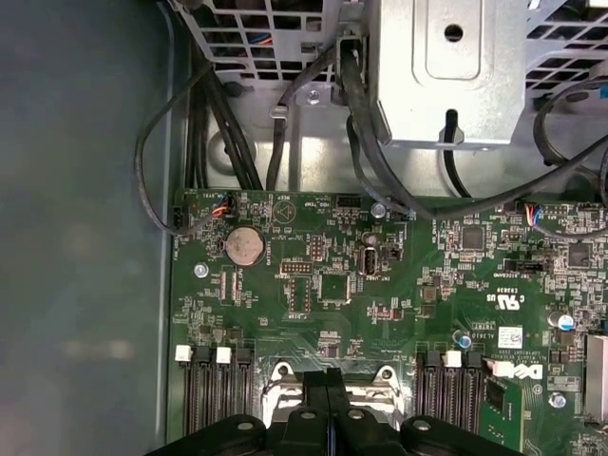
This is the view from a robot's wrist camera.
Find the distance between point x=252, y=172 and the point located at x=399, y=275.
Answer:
10.0 cm.
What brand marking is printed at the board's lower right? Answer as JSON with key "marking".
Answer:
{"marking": "DELL"}
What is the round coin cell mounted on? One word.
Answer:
Motherboard
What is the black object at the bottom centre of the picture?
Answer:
It is the robot's black gripper.
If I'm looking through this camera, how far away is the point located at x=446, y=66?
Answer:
12.2 cm.
